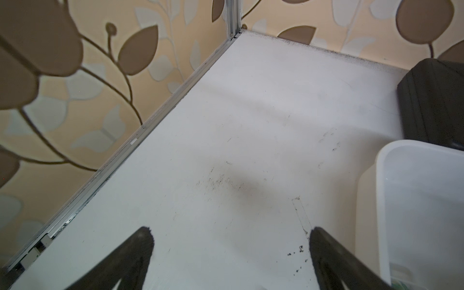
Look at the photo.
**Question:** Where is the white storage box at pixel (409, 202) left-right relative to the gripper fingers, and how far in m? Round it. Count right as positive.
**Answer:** +0.25

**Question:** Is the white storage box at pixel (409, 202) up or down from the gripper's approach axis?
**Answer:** down

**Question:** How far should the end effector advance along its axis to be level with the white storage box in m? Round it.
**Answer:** 0.10

